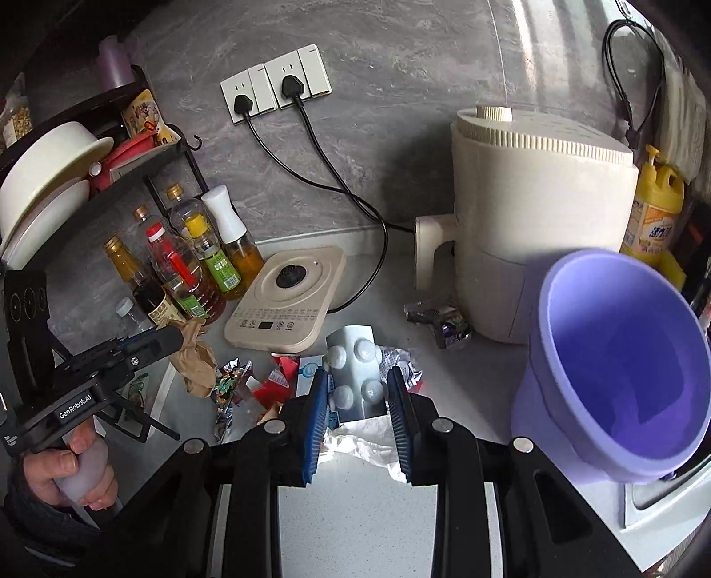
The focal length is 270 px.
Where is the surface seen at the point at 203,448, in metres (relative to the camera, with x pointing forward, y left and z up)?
(0.064, 0.045, -0.043)

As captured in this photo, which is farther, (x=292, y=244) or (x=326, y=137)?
(x=292, y=244)

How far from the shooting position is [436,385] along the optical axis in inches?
11.98

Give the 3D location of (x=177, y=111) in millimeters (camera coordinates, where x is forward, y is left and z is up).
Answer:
(333, 336, 364)

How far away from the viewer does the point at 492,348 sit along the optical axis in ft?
1.039

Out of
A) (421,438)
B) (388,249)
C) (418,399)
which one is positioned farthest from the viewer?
(388,249)

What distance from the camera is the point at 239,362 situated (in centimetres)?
39.8

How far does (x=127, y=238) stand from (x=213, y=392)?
1.321 feet

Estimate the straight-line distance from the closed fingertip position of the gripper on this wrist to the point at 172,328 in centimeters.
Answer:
12.9

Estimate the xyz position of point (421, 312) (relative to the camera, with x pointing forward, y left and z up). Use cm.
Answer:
(35.1, -8.6, -1.0)

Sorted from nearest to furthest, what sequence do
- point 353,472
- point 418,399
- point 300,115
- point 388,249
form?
point 418,399 < point 353,472 < point 300,115 < point 388,249

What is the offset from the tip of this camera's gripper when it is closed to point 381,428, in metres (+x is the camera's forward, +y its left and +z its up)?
(0.111, -0.023, -0.081)

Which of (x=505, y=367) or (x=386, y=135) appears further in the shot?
(x=386, y=135)

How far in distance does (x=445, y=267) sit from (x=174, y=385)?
1.691 feet

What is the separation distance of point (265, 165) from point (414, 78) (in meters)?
0.289

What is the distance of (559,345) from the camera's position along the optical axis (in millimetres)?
232

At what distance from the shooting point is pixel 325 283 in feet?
1.432

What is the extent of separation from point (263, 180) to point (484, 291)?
412 millimetres

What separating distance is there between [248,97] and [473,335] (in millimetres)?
494

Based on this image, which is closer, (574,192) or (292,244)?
(574,192)

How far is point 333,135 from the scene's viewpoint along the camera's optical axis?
0.370 m

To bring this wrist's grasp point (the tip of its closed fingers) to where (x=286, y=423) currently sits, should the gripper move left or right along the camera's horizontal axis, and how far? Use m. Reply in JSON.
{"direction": "left", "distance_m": 0.023}

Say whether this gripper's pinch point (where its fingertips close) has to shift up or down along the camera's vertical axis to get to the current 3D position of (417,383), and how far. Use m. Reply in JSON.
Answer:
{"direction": "down", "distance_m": 0.048}

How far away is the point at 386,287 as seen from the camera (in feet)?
1.437

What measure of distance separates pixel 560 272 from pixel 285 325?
347 millimetres

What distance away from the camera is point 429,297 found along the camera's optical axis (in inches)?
15.86

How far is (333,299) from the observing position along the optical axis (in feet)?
1.465
